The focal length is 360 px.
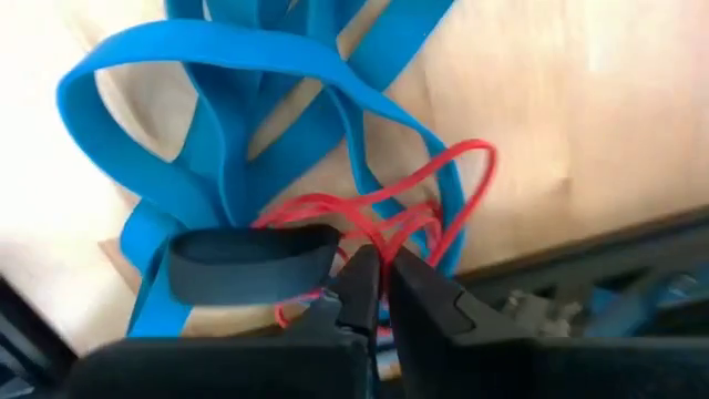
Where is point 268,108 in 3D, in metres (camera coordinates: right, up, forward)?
(-0.028, 0.030, 0.117)

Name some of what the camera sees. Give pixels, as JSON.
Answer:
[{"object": "black band", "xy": [249, 261]}, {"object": "thin red rubber band", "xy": [390, 235]}, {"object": "wide blue bands", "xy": [222, 111]}]

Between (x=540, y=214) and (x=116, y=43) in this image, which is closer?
(x=116, y=43)

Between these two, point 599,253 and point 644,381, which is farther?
point 599,253

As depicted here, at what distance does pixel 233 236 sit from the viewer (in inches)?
4.42

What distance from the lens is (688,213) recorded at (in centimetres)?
14.1

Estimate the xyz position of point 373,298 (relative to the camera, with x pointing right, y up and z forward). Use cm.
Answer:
(0.4, -1.9, 7.0)

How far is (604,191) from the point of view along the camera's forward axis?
138mm

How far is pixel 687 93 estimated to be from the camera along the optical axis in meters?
0.123

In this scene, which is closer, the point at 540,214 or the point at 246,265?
the point at 246,265

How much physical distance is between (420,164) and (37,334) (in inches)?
7.19

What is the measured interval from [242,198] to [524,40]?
0.106 metres

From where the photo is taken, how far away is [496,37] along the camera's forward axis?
0.114 meters

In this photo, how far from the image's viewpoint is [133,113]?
0.124 meters

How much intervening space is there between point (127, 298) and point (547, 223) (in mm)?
183

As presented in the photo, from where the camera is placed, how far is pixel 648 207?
14.2 centimetres

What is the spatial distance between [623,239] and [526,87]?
0.073 metres

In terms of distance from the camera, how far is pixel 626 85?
4.77 inches
